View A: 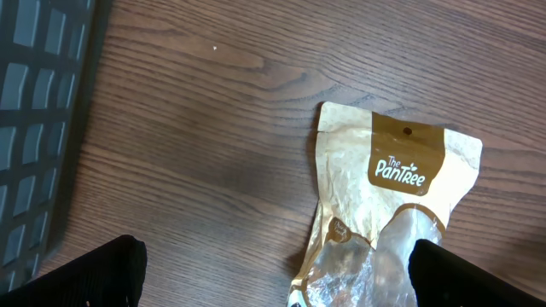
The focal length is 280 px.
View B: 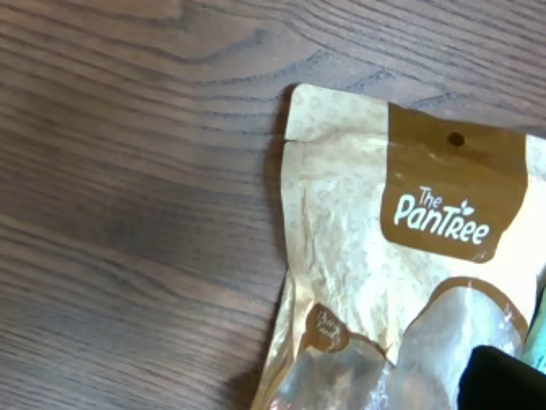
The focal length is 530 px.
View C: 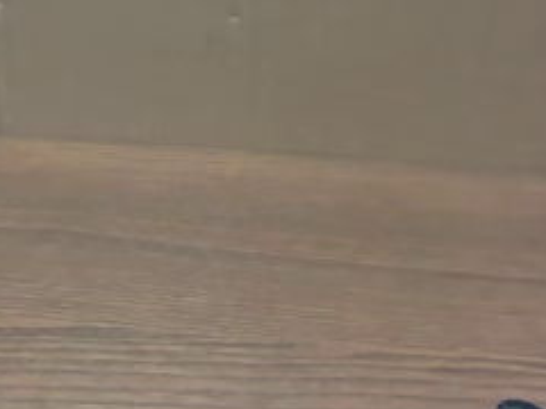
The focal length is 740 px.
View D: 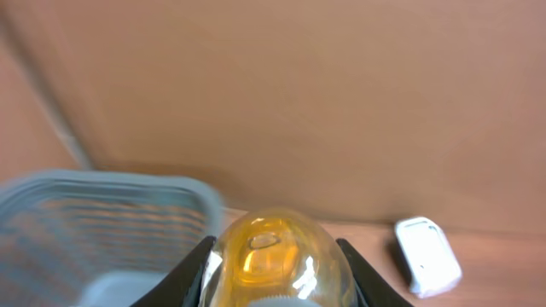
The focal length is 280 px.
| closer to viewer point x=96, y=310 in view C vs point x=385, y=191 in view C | Point x=96, y=310 in view C. |
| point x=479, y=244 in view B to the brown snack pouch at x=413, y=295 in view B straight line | 4 cm. |
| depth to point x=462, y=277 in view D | 58 cm. |
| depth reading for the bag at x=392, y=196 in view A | 23 cm. |
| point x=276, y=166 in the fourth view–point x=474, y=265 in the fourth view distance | 49 cm. |
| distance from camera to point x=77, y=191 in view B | 25 cm. |
